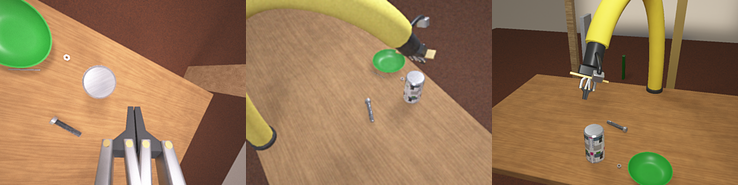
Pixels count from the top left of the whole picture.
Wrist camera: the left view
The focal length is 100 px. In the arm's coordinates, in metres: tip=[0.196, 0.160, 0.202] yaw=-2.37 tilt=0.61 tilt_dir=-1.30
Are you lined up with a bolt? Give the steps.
Bolt: at (64, 126)
Where the gripper would land, going straight down: (112, 91)
Error right in the image ≈ -0.119 m
Error up in the image ≈ -0.123 m
Image right, in the arm's axes = (cos(yaw), sin(yaw)) = (cos(-2.37), sin(-2.37)) = (-0.717, -0.697)
Image up, in the arm's axes = (-sin(yaw), cos(yaw)) = (0.697, -0.717)
Move = error right * image right + error up * image up = -0.119 * (-0.717, -0.697) + (-0.123) * (0.697, -0.717) = (0.000, 0.171) m
Goal = tip + move = (0.196, 0.160) + (0.000, 0.171) = (0.196, 0.331) m
Distance to move = sqrt(0.000^2 + 0.171^2) = 0.171 m
Lined up (within 0.02 m)? 0.171 >= 0.02, so no
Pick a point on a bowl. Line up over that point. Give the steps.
Bowl: at (22, 34)
Where the gripper would land, going straight down: (112, 91)
Error right in the image ≈ -0.185 m
Error up in the image ≈ 0.116 m
Image right, in the arm's axes = (cos(yaw), sin(yaw)) = (cos(-2.37), sin(-2.37)) = (-0.717, -0.697)
Image up, in the arm's axes = (-sin(yaw), cos(yaw)) = (0.697, -0.717)
Move = error right * image right + error up * image up = -0.185 * (-0.717, -0.697) + 0.116 * (0.697, -0.717) = (0.213, 0.046) m
Goal = tip + move = (0.196, 0.160) + (0.213, 0.046) = (0.409, 0.206) m
Distance to move = sqrt(0.213^2 + 0.046^2) = 0.218 m
Already lined up (within 0.02 m)? 0.218 >= 0.02, so no
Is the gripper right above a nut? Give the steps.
Nut: at (64, 57)
Where the gripper would land, going straight down: (112, 91)
Error right in the image ≈ -0.104 m
Error up in the image ≈ 0.071 m
Image right, in the arm's axes = (cos(yaw), sin(yaw)) = (cos(-2.37), sin(-2.37)) = (-0.717, -0.697)
Image up, in the arm's axes = (-sin(yaw), cos(yaw)) = (0.697, -0.717)
Move = error right * image right + error up * image up = -0.104 * (-0.717, -0.697) + 0.071 * (0.697, -0.717) = (0.124, 0.022) m
Goal = tip + move = (0.196, 0.160) + (0.124, 0.022) = (0.320, 0.182) m
Distance to move = sqrt(0.124^2 + 0.022^2) = 0.126 m
Lined up (within 0.02 m)? 0.126 >= 0.02, so no
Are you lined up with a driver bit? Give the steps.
Driver bit: at (24, 69)
Where the gripper would land, going straight down: (112, 91)
Error right in the image ≈ -0.196 m
Error up in the image ≈ 0.038 m
Image right, in the arm's axes = (cos(yaw), sin(yaw)) = (cos(-2.37), sin(-2.37)) = (-0.717, -0.697)
Image up, in the arm's axes = (-sin(yaw), cos(yaw)) = (0.697, -0.717)
Move = error right * image right + error up * image up = -0.196 * (-0.717, -0.697) + 0.038 * (0.697, -0.717) = (0.167, 0.109) m
Goal = tip + move = (0.196, 0.160) + (0.167, 0.109) = (0.363, 0.269) m
Distance to move = sqrt(0.167^2 + 0.109^2) = 0.199 m
Lined up (within 0.02 m)? 0.199 >= 0.02, so no
